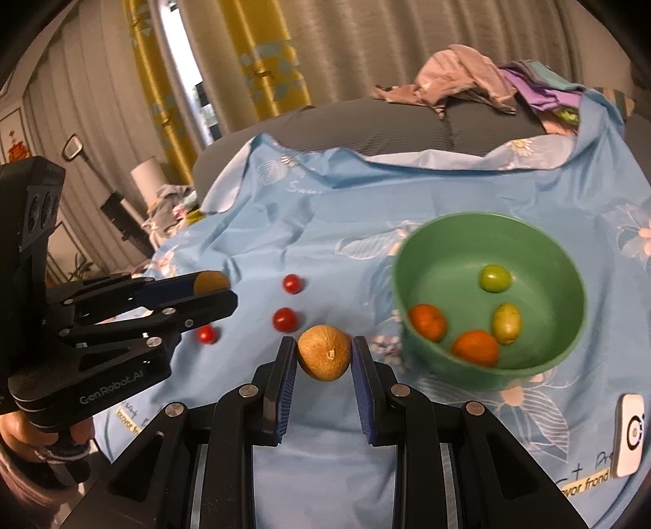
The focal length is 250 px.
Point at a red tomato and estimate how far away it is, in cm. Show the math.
Pixel: (285, 320)
Endpoints: (272, 320), (298, 320)
Apparent size = 298 - 272 = 26 px
Real size ≈ 3.2 cm
Depth = focal length · real size / apparent size = 250 · 3.2 / 26 = 30.8 cm
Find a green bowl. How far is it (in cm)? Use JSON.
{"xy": [439, 263], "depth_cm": 28.9}
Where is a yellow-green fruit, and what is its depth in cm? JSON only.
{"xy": [507, 320], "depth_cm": 19.9}
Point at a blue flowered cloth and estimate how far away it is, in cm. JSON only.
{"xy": [330, 217], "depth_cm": 47.7}
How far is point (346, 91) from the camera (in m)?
0.798
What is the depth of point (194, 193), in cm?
75.1
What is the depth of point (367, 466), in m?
0.151
